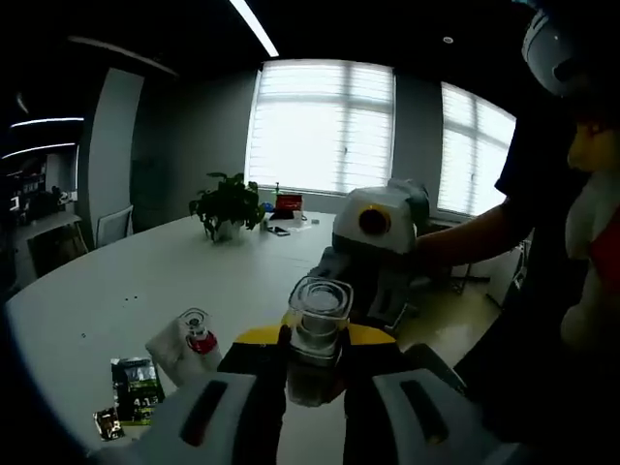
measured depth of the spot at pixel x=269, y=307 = 0.51 metres
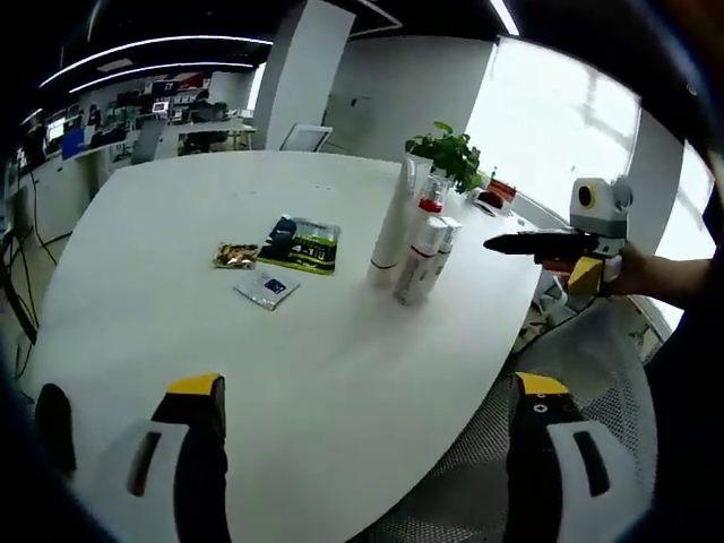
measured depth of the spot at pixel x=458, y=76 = 1.93 metres
